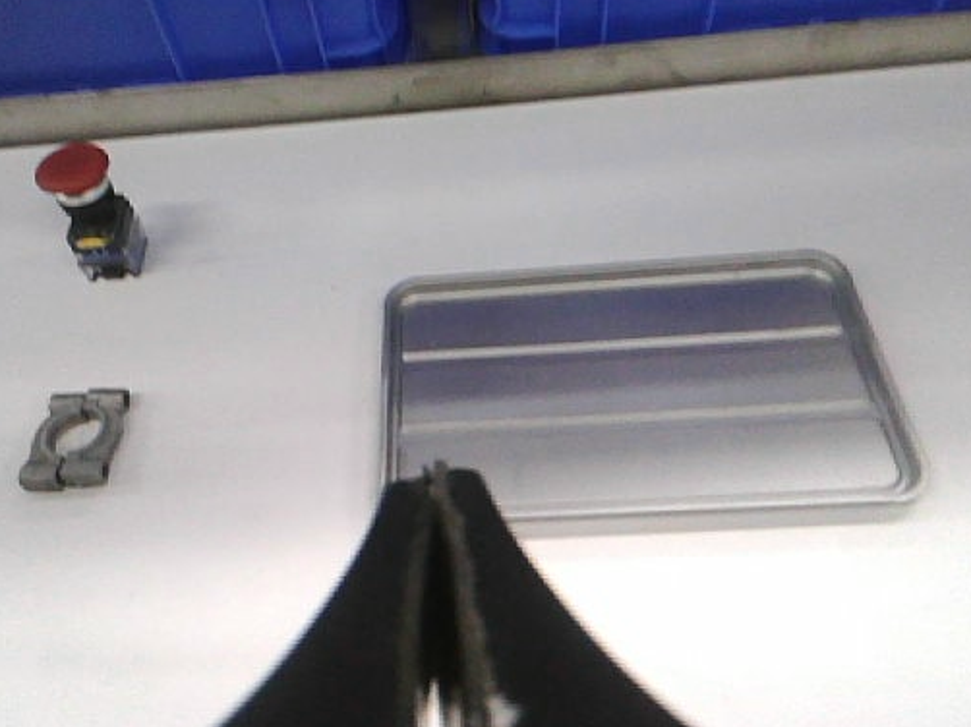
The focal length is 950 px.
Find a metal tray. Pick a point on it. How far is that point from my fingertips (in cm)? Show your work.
Where the fingertips would meet: pixel (441, 548), depth ≈ 11.7 cm
Metal tray: pixel (722, 385), depth ≈ 44.9 cm
Ahead = object depth − fingertip depth = 44.9 − 11.7 = 33.2 cm
Right of the fingertips ≈ 14.0 cm
Down from the fingertips ≈ 1.4 cm
Straight-line distance = √(ahead² + right² + down²) = √(33.2² + 14.0² + 1.4²) = 36.1 cm
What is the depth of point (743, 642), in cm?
37.3
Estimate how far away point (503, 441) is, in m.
0.441
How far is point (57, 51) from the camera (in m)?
0.593
